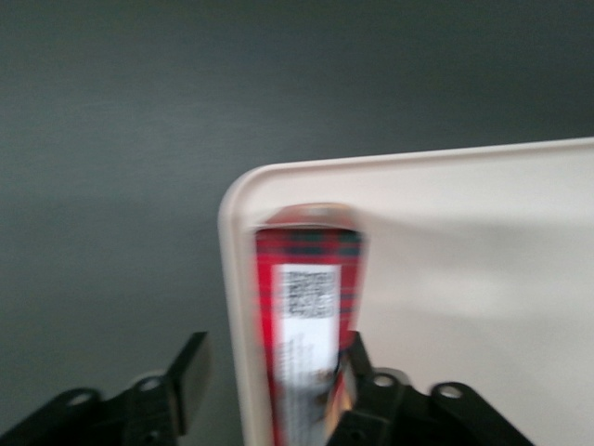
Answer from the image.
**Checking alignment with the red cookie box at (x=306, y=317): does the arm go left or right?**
Right

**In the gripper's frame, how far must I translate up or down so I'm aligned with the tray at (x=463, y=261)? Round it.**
2 centimeters up

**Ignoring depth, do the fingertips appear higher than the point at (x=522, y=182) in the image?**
No

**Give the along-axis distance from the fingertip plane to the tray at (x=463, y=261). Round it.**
Approximately 6 centimeters

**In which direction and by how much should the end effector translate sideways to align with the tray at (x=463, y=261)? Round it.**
11 centimeters to the right

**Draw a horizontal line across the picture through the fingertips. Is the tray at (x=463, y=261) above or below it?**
Above

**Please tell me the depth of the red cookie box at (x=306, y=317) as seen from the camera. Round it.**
Approximately 13 centimeters

